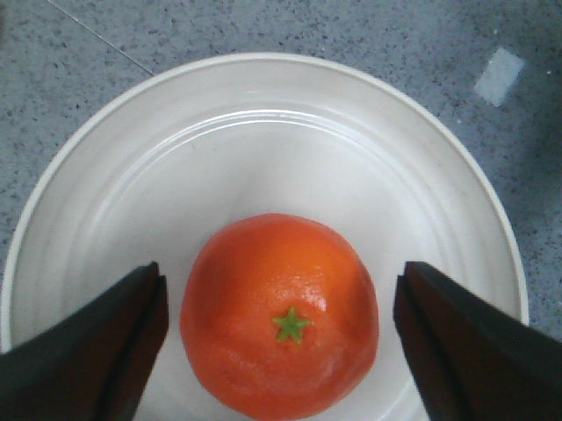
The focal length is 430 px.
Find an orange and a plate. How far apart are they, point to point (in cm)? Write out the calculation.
Orange: at (279, 320), depth ≈ 12.8 cm
Plate: at (225, 139), depth ≈ 20.5 cm
Offset in the image plane ≈ 6.8 cm
Depth offset = 20.5 − 12.8 = 7.7 cm
Distance = √(offset in the image plane² + depth offset²) = √(6.8² + 7.7²) = 10.3 cm
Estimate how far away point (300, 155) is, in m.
0.207
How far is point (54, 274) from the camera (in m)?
0.174
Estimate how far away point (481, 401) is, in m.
0.077
